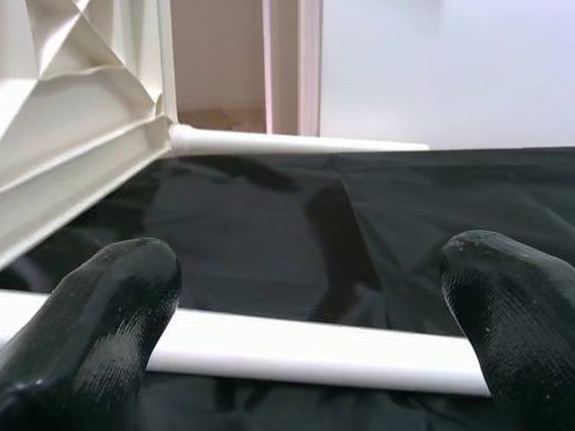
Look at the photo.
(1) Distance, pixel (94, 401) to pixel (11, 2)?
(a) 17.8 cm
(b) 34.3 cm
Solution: b
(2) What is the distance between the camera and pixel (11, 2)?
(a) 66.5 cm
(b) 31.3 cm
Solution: b
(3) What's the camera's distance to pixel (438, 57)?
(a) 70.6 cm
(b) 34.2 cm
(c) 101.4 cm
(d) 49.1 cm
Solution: a
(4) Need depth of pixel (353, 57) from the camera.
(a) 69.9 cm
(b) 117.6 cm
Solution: a
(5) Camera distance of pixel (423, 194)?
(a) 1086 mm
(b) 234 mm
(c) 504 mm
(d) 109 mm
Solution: c
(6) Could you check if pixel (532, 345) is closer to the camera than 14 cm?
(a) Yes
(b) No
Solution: a
